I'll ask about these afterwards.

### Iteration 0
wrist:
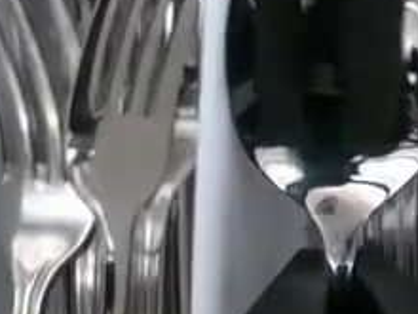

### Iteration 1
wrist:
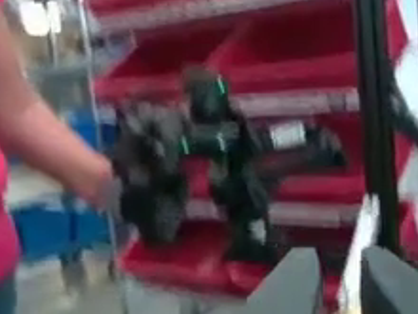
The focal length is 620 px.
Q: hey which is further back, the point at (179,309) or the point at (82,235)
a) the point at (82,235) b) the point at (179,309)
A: a)
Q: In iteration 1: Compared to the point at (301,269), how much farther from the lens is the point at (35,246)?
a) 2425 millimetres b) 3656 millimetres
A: b)
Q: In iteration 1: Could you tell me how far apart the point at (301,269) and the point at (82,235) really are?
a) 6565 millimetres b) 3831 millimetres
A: b)
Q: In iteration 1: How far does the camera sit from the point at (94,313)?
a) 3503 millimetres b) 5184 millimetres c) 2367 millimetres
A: a)
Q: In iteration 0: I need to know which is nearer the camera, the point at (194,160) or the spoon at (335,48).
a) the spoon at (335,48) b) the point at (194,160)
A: a)
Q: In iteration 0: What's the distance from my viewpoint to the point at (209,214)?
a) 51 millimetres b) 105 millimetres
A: b)
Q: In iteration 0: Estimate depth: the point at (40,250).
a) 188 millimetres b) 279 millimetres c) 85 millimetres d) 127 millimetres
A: d)
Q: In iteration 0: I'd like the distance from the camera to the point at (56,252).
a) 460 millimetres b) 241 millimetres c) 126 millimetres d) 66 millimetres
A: c)
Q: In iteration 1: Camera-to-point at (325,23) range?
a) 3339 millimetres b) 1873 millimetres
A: b)
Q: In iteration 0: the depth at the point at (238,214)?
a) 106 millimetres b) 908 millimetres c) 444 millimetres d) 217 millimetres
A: a)
